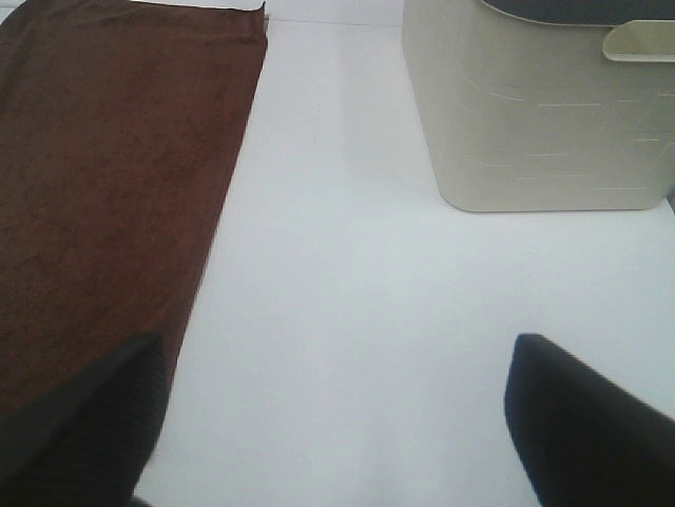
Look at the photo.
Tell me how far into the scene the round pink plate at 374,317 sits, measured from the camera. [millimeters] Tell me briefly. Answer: The camera can't see the round pink plate from here.
